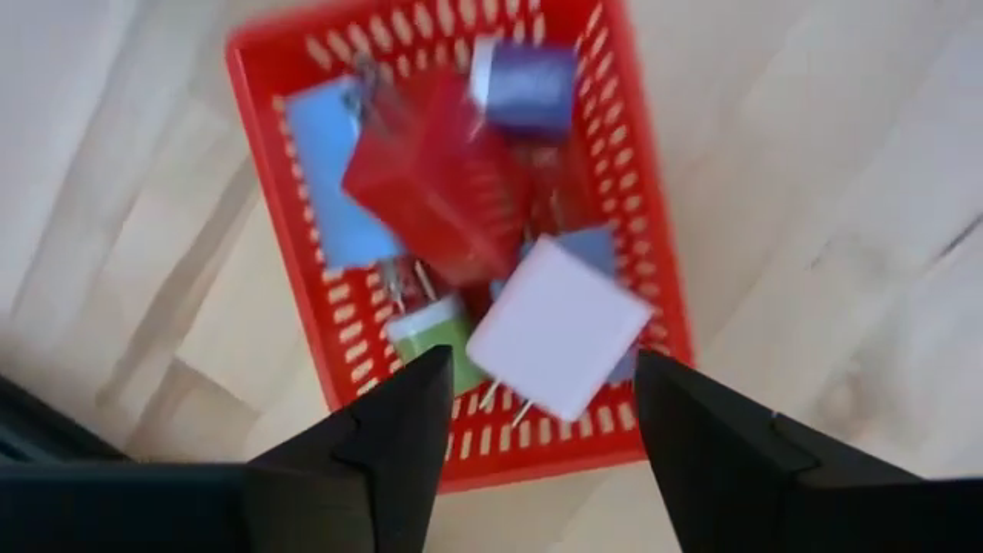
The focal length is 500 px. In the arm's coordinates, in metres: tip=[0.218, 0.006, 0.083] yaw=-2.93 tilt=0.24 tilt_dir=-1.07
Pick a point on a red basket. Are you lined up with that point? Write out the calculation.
Red basket: at (645, 232)
Where the gripper would land: (539, 332)
Gap right in the picture ≈ 0.031 m
Gap up in the picture ≈ 0.029 m
Picture right, in the arm's axes = (cos(yaw), sin(yaw)) = (cos(-2.93), sin(-2.93)) = (-0.978, -0.210)
Picture up, in the arm's axes = (-sin(yaw), cos(yaw)) = (0.210, -0.978)
Move = gap right * picture right + gap up * picture up = 0.031 * (-0.978, -0.210) + 0.029 * (0.210, -0.978) = (-0.024, -0.035) m
Goal = tip + move = (0.218, 0.006) + (-0.024, -0.035) = (0.194, -0.029) m
Length of the move = sqrt((-0.024)^2 + (-0.035)^2) = 0.042 m
Lined up (within 0.02 m)? 0.042 >= 0.02, so no
